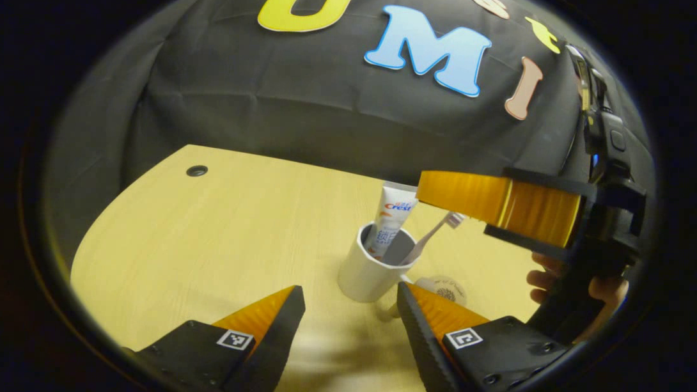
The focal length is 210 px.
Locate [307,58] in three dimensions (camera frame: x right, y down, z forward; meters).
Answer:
(-0.124, -0.463, 0.469)

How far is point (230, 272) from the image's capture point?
250 mm

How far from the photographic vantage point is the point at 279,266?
0.949 ft

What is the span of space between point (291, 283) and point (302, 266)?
41mm

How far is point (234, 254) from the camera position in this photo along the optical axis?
28.0 cm

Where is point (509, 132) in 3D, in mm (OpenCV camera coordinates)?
(619, -283, 573)

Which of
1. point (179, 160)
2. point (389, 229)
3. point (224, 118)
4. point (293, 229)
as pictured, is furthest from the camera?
point (224, 118)

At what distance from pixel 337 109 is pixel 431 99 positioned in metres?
0.301

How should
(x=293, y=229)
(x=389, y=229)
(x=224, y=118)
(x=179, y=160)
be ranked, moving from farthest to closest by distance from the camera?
1. (x=224, y=118)
2. (x=179, y=160)
3. (x=293, y=229)
4. (x=389, y=229)

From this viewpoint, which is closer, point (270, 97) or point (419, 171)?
point (270, 97)

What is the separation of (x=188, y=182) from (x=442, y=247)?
2.092 ft

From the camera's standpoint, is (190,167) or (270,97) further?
(270,97)

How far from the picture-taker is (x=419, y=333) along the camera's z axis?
7.9 cm

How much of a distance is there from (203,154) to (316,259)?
1.735ft

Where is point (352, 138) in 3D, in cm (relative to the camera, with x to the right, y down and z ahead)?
(1.1, -20.7, 62.5)

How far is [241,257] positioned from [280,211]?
5.80 inches

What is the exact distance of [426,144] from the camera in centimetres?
63.1

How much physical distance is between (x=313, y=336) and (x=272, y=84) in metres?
0.699

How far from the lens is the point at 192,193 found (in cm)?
36.5

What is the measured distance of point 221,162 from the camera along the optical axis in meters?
0.507

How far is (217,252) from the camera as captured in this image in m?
0.270

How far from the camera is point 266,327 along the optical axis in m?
0.079
